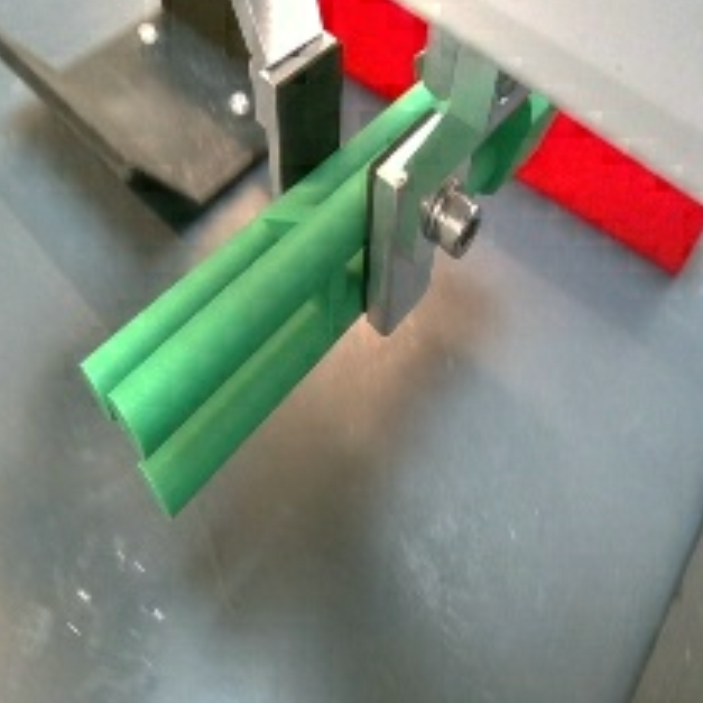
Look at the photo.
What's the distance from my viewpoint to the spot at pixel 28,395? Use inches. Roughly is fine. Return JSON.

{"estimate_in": 7}

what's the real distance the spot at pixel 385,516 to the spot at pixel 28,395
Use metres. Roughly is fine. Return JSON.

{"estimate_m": 0.13}

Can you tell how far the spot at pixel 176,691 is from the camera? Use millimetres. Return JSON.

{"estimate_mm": 145}

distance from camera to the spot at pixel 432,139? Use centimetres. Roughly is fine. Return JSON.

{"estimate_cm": 12}

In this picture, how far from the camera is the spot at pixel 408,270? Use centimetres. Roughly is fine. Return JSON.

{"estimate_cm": 14}

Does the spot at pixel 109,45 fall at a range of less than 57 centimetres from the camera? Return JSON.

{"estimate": true}

